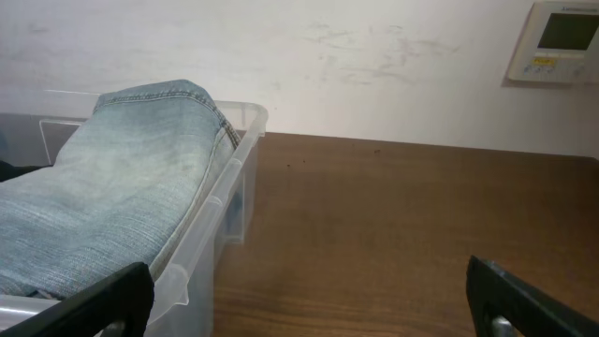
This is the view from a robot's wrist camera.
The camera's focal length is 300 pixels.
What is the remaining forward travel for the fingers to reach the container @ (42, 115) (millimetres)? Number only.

292

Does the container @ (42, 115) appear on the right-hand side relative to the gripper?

No

